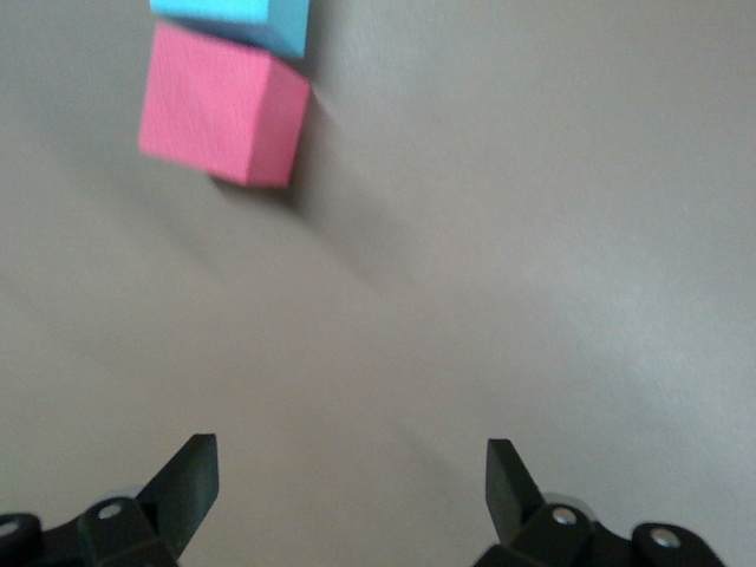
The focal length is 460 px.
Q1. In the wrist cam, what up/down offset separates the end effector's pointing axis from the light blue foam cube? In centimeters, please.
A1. About 18.1 centimeters up.

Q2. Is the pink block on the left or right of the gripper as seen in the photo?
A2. My answer: left.

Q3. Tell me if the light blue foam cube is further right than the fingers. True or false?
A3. False.

